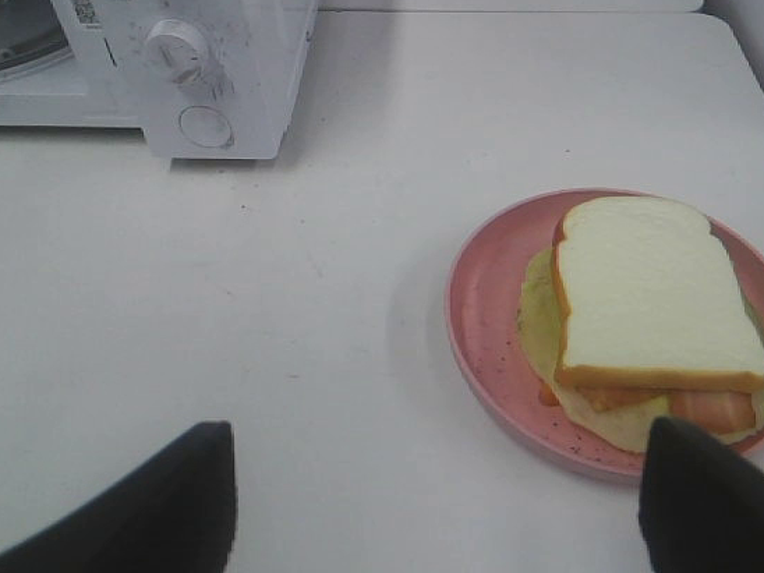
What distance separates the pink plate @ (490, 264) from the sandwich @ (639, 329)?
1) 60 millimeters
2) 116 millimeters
2)
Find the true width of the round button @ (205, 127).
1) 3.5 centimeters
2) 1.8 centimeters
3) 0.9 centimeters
1)
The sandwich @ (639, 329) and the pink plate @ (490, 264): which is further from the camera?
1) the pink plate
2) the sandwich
1)
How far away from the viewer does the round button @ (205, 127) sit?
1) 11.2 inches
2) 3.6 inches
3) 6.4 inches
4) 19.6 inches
4)
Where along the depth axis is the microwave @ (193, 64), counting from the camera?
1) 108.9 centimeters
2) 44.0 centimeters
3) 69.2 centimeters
2)
